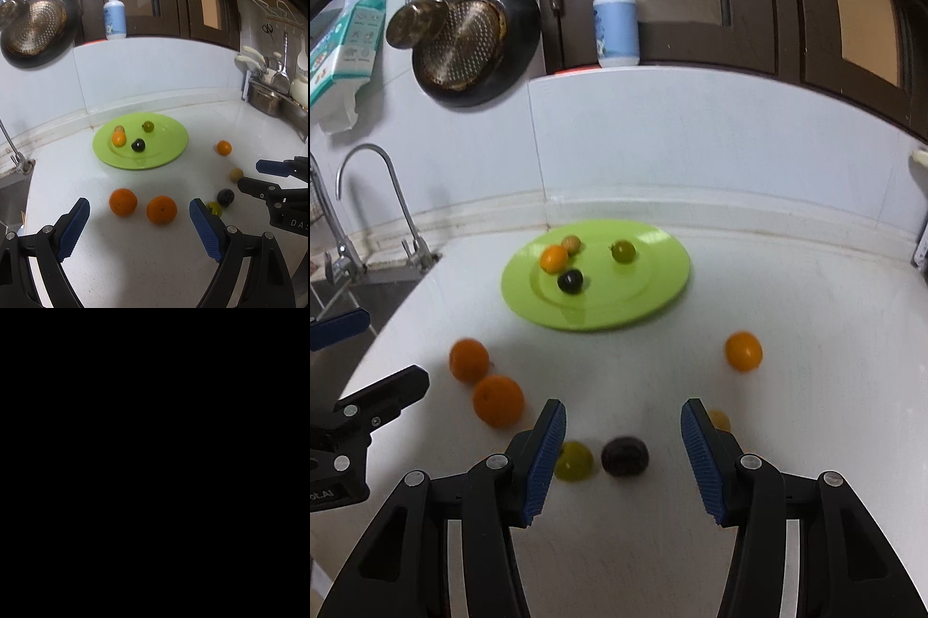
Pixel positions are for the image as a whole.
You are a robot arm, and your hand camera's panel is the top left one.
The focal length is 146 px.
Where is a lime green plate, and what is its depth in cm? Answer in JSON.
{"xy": [171, 151], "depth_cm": 28.3}
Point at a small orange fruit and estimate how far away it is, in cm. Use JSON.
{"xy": [223, 148], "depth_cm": 26.9}
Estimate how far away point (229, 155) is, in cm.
28.3
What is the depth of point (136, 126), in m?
0.379
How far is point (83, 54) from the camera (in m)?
0.282
